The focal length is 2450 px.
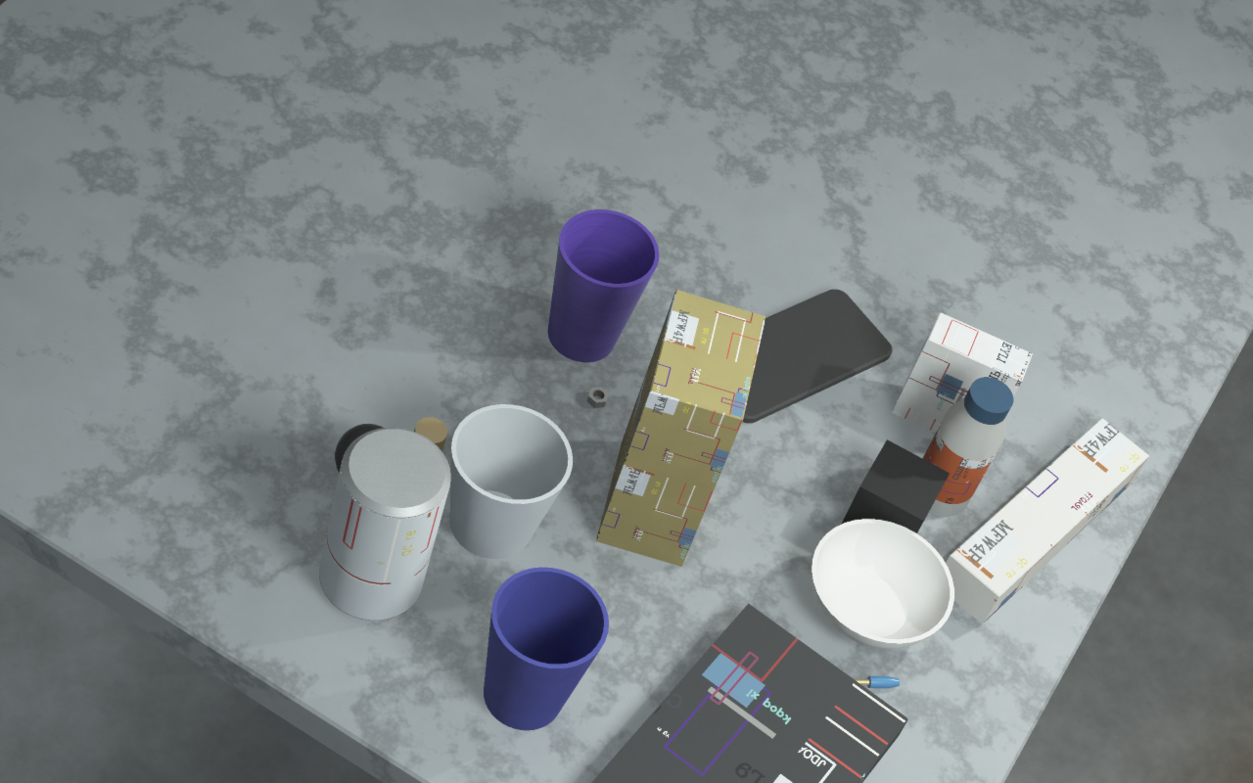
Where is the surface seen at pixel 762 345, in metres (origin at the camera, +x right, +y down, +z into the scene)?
(0.096, -0.032, 1.740)

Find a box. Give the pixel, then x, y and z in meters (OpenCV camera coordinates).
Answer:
(955, 370), at (0.226, -0.014, 1.685)

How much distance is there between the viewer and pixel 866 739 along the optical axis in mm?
1538

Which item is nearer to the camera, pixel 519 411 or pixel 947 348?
pixel 519 411

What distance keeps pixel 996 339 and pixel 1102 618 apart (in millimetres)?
1030

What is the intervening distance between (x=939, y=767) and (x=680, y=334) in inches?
12.75

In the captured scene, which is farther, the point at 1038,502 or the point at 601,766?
the point at 1038,502

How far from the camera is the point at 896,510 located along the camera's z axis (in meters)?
1.628

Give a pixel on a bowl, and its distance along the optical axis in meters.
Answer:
(881,583), 1.639 meters

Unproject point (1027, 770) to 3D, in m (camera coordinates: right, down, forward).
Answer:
(0.409, 0.387, 2.502)

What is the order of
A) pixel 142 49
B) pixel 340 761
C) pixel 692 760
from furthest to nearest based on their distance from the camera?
pixel 340 761 > pixel 142 49 > pixel 692 760

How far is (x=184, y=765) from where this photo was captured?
2.301 metres

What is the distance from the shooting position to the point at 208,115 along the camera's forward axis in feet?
5.815

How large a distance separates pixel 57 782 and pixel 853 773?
1.005 m

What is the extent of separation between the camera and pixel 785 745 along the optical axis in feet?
4.996

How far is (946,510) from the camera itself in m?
1.685

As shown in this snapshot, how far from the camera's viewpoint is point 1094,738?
2.545 m

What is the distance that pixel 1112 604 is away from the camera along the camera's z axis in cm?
265.9

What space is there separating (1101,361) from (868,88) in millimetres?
299
